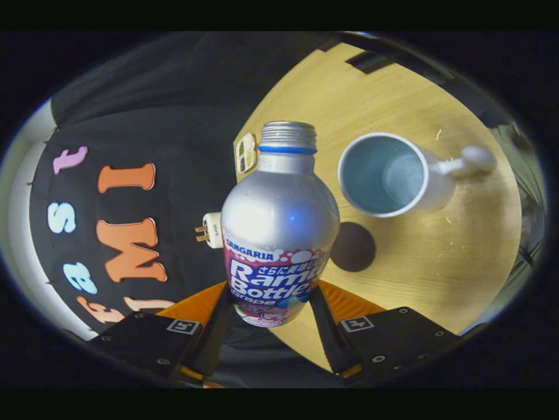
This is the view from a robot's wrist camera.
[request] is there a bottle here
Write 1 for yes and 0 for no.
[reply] 1
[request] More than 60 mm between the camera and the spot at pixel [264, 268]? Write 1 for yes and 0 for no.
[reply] 1
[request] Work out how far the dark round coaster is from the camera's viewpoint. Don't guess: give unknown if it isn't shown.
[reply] Roughly 216 mm
